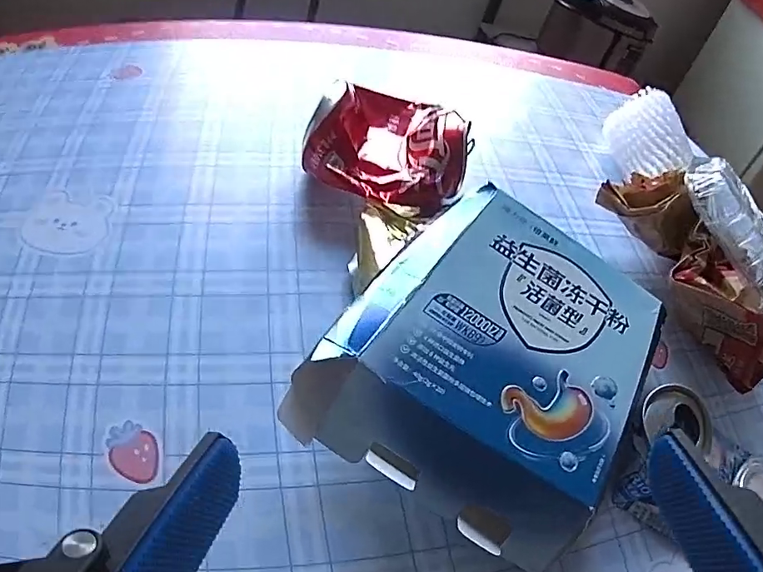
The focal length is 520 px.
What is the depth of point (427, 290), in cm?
22.4
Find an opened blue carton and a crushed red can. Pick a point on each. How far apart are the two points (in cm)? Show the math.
Opened blue carton: pixel (496, 362), depth ≈ 21.4 cm
Crushed red can: pixel (388, 150), depth ≈ 31.1 cm
Difference in the image plane ≈ 13.2 cm
Depth difference = 31.1 - 21.4 = 9.7 cm
Distance = √(difference in the image plane² + depth difference²) = √(13.2² + 9.7²) = 16.4 cm
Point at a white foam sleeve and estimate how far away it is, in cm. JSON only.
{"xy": [646, 137], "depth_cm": 38.4}
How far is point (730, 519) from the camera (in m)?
0.076
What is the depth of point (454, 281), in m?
0.232
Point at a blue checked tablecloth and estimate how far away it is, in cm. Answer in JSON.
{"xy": [30, 279], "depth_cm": 21.1}
